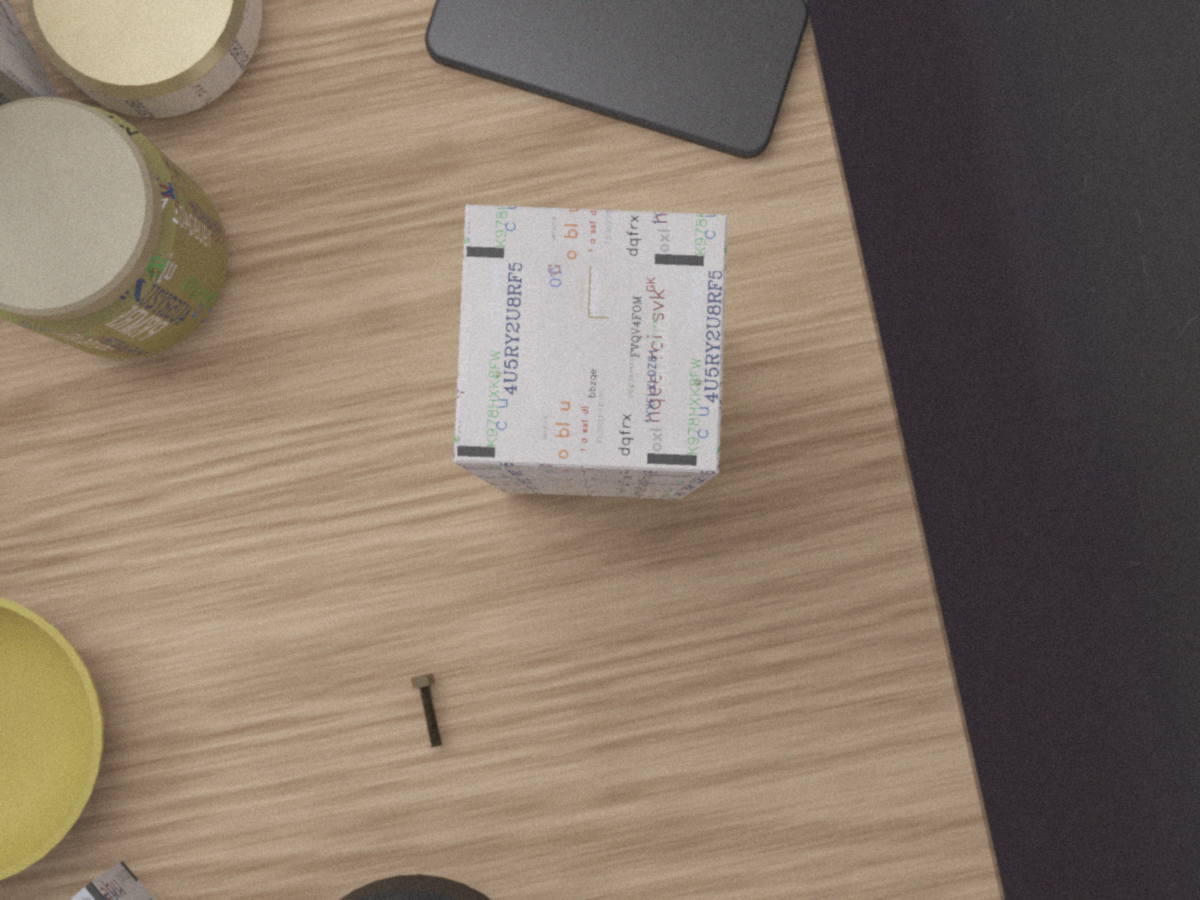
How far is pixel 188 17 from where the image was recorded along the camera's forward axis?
591 mm

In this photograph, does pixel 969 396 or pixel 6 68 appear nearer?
pixel 6 68

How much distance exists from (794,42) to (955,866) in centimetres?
32.9

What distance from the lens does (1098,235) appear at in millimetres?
582

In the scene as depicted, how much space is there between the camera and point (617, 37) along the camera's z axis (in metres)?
0.618

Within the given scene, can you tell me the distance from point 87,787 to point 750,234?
0.330 m

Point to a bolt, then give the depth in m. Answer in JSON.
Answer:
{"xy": [428, 706], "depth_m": 0.603}

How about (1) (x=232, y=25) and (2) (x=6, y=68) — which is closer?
(2) (x=6, y=68)

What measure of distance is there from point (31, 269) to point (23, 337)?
107 mm

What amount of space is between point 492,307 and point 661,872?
0.931 feet

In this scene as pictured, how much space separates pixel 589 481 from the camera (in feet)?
1.603

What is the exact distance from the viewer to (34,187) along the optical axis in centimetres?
52.2

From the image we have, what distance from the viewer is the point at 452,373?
0.617m

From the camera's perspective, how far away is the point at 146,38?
1.938 ft

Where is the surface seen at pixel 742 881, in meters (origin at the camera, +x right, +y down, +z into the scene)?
(0.055, 0.167, 0.604)

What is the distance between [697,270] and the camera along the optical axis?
0.412m

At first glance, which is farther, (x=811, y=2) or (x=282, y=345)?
(x=811, y=2)

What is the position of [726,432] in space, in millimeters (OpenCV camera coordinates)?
(50, -7, 616)

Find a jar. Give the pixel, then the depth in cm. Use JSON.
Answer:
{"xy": [101, 233], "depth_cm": 52.1}
